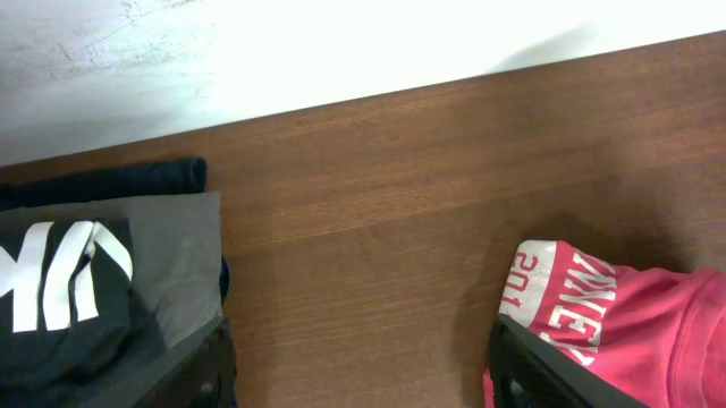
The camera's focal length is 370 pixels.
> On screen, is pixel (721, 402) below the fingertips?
Yes.
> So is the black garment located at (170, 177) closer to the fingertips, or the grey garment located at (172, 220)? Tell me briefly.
That's the grey garment.
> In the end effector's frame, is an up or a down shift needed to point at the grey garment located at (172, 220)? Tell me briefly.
Move the gripper down.
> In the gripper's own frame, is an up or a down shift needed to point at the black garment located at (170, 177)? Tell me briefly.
It's down.
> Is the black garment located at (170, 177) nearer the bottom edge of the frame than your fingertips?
No.
